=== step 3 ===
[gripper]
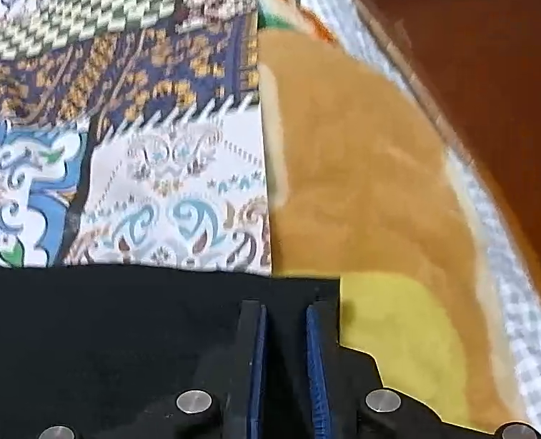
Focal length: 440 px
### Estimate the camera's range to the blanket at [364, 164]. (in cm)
21.6 centimeters.

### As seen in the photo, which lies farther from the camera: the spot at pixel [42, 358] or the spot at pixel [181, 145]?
The spot at pixel [181, 145].

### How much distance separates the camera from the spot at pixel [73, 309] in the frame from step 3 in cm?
15.8 centimeters.

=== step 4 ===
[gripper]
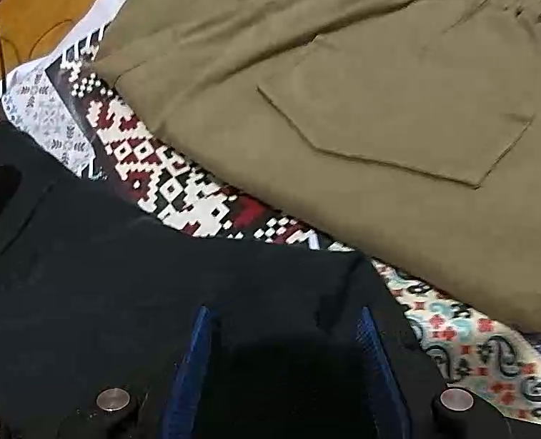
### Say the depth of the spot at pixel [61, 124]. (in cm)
24.7 centimeters.

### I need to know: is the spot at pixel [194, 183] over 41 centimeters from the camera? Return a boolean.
False

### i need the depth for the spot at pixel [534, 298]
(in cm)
11.0 centimeters.

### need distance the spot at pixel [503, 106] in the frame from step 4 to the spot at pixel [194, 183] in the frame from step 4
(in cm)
13.6 centimeters.

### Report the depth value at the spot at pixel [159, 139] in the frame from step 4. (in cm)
22.2 centimeters.

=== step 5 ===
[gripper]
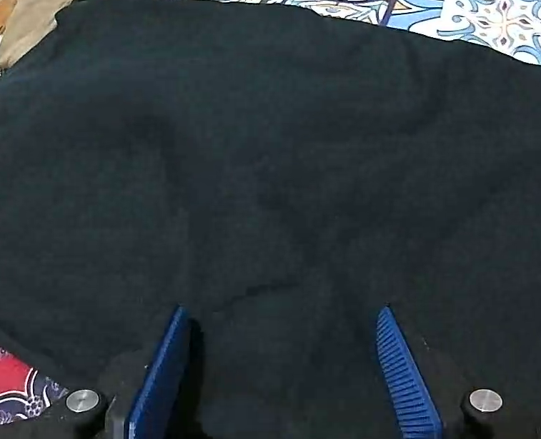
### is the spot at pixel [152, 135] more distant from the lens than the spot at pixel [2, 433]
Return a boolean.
True

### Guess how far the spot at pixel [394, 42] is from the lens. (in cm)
18.1 centimeters.

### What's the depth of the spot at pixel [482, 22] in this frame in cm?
20.8 centimeters.

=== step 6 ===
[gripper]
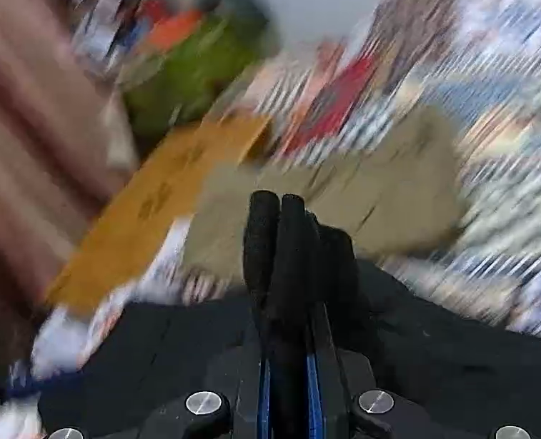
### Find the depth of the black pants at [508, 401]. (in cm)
18.6 centimeters.

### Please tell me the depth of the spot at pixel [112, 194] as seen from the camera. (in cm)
181.1 centimeters.

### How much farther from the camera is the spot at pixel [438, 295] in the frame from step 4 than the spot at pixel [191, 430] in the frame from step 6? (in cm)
5.7 centimeters.

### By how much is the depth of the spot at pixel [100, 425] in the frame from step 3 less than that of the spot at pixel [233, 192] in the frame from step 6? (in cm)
44.1 centimeters.

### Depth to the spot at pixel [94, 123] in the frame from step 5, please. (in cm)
19.8 centimeters.

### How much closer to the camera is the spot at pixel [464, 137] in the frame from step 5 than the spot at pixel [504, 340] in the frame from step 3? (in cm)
3.7 centimeters.

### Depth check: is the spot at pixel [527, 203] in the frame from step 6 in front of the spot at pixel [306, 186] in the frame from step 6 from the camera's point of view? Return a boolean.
True

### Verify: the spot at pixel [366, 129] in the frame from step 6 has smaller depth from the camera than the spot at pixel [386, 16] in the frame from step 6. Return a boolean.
True

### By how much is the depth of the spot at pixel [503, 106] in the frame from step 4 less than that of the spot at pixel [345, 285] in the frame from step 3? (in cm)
3.8 centimeters.

